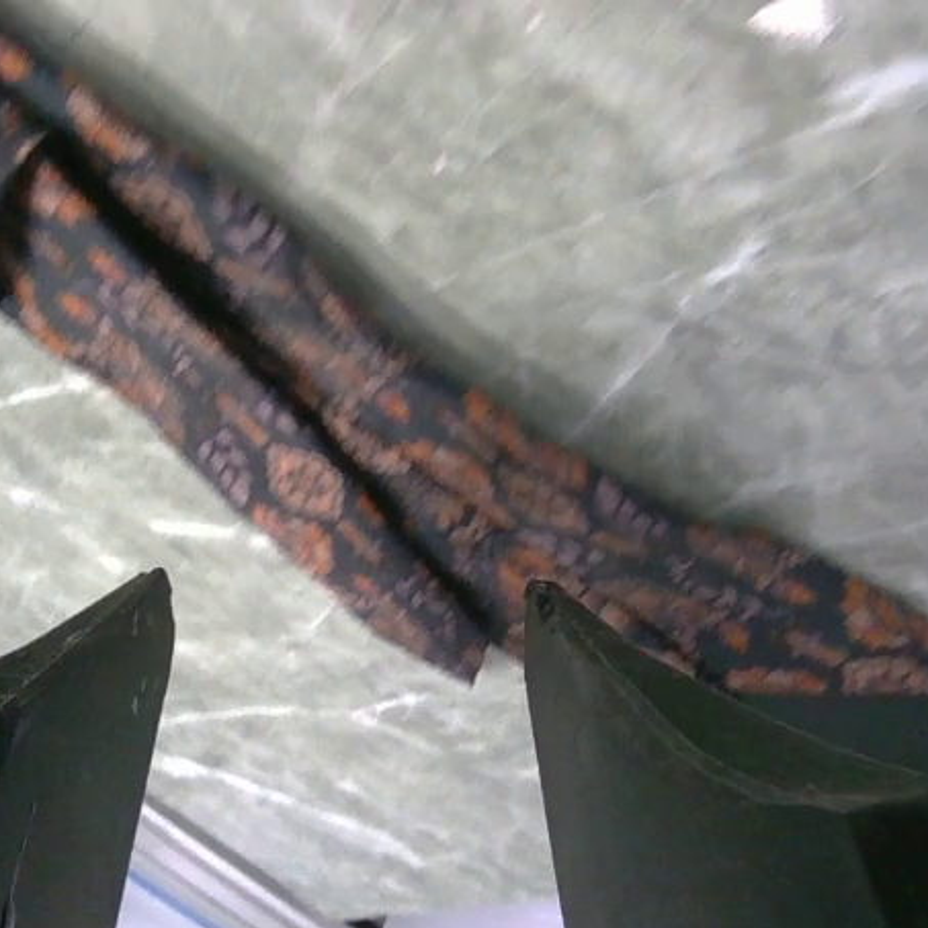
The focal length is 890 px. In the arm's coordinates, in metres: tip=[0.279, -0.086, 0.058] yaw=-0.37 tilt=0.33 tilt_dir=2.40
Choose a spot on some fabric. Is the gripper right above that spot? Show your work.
Fabric: pixel (91, 230)
Where the gripper would land: (415, 439)
Gap right in the picture ~ -0.059 m
Gap up in the picture ~ 0.041 m
Picture right, in the arm's axes = (cos(yaw), sin(yaw)) = (cos(-0.37), sin(-0.37)) = (0.932, -0.362)
Picture up, in the arm's axes = (-sin(yaw), cos(yaw)) = (0.362, 0.932)
Move = gap right * picture right + gap up * picture up = -0.059 * (0.932, -0.362) + 0.041 * (0.362, 0.932) = (-0.040, 0.060) m
Target = tip + move = (0.279, -0.086) + (-0.040, 0.060) = (0.239, -0.026) m
Distance to move = sqrt((-0.040)**2 + 0.060**2) = 0.072 m
Lined up (within 0.02 m)? 0.072 >= 0.02, so no
